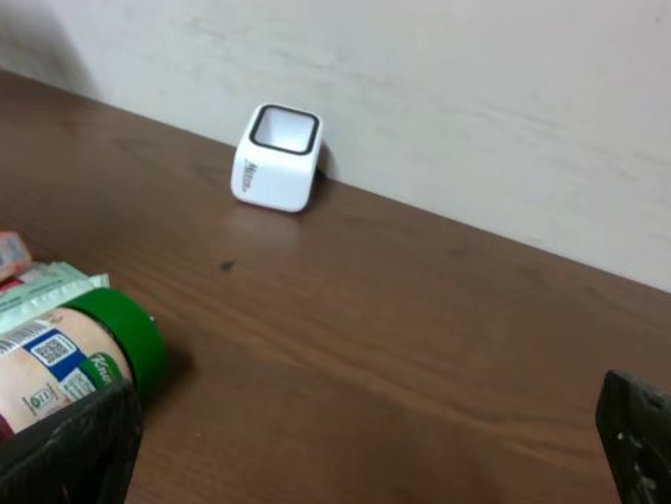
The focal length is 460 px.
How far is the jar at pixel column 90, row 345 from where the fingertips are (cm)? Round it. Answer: Roughly 18 cm.
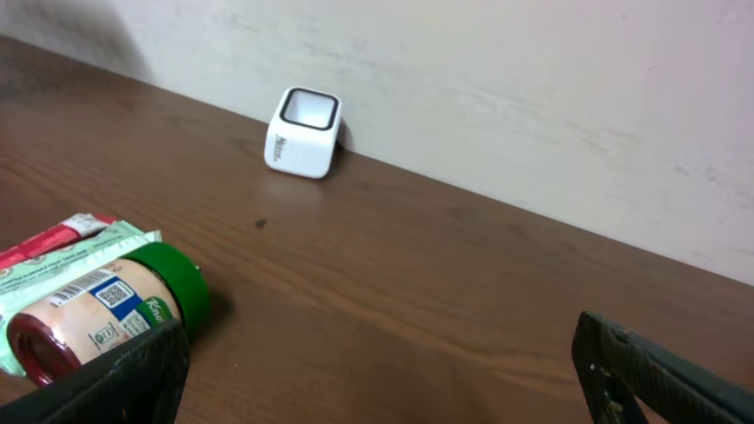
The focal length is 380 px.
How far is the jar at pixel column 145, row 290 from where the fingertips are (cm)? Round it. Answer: Roughly 18 cm.
